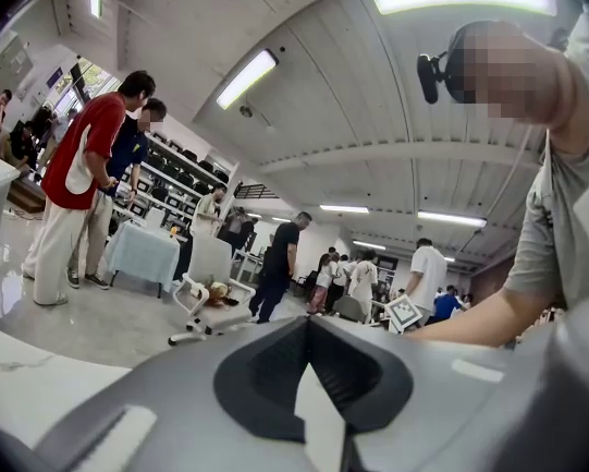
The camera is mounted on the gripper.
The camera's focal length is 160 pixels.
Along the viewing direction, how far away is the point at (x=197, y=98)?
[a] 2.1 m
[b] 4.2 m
[a]
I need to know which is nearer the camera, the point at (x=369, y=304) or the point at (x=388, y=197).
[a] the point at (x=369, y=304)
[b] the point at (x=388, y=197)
[a]
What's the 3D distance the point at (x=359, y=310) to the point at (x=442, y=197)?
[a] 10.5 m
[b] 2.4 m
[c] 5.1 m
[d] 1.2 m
[b]
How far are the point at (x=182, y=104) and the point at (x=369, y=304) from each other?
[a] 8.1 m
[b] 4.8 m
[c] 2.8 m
[b]
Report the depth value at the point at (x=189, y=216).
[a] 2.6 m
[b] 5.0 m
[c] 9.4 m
[a]
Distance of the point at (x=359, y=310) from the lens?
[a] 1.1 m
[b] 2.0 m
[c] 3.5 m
[b]
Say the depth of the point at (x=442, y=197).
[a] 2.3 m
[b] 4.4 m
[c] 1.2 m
[a]
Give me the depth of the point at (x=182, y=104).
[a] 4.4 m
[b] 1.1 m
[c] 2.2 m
[c]
